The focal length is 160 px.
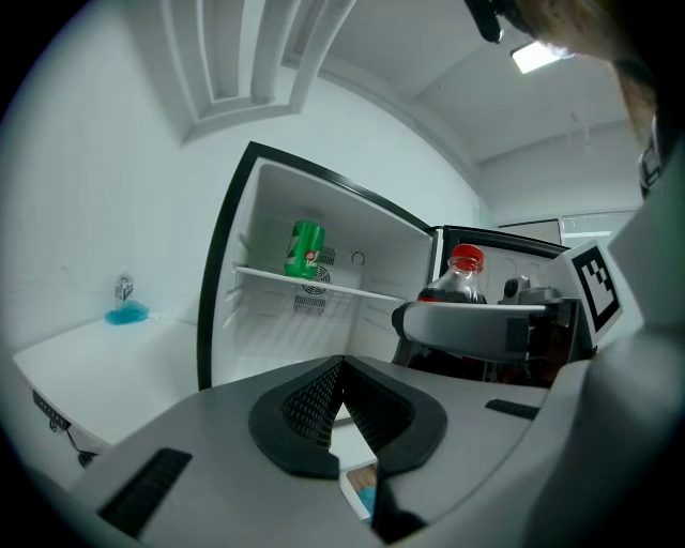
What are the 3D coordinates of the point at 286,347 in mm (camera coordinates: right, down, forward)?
(-154, 200, 417)

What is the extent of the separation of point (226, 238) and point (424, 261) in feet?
1.242

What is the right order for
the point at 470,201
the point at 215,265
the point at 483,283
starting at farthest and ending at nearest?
the point at 470,201, the point at 483,283, the point at 215,265

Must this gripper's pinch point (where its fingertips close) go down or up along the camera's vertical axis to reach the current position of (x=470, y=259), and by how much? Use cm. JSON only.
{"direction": "up", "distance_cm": 6.7}

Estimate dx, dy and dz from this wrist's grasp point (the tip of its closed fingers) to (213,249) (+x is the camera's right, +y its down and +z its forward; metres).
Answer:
(-0.167, -0.086, 0.059)

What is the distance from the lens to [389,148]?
925 mm

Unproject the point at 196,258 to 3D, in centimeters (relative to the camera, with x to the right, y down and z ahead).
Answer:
(-43.1, -5.2, 38.3)

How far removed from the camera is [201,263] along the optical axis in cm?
38.8

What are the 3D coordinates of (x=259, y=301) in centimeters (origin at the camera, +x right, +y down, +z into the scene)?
(-20.8, 6.5, 38.2)

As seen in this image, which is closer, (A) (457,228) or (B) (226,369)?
(B) (226,369)

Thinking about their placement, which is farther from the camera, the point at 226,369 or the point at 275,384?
the point at 226,369

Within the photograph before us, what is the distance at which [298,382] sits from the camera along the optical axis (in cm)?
7.0

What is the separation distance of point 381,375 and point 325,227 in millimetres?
381

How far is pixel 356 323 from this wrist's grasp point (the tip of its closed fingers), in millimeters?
411

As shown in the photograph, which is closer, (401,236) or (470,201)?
(401,236)

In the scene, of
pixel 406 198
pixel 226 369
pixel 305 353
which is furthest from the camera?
pixel 406 198

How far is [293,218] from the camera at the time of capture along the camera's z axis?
37.5 cm

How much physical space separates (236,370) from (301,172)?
18.23 inches

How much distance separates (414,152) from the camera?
1046 millimetres

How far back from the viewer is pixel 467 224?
139.3 centimetres

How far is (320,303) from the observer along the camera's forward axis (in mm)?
455

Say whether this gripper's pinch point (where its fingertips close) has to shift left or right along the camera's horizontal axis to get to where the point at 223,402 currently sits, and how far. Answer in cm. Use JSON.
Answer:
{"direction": "left", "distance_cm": 5.6}

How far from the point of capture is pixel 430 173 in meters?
1.125

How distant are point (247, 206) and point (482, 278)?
43.2cm

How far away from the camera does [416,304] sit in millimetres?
85

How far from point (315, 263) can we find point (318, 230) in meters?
0.065

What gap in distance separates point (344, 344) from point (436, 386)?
46.3cm
